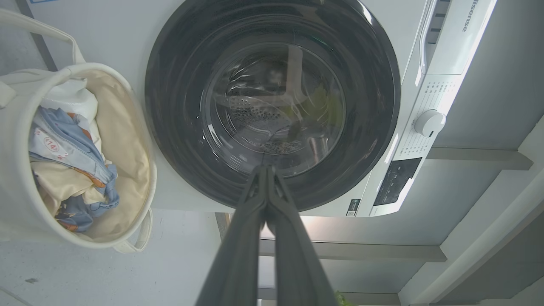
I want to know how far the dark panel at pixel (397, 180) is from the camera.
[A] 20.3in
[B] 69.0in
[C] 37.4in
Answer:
A
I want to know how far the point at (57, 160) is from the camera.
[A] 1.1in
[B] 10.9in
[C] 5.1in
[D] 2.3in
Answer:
B
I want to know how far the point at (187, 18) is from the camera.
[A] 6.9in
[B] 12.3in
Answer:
B
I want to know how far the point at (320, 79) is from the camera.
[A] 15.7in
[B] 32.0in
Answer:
A
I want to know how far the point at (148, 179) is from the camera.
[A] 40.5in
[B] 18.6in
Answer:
B
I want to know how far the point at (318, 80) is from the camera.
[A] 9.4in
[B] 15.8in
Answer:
B
